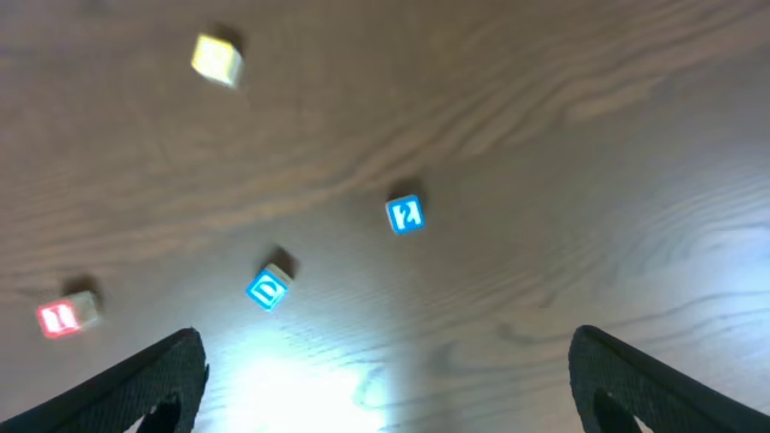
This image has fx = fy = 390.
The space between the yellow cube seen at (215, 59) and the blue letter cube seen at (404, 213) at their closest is 0.185 metres.
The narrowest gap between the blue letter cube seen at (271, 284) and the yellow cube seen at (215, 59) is 0.176 metres.
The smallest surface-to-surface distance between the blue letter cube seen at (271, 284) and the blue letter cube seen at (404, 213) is 0.111 metres.
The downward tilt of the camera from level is 84°.
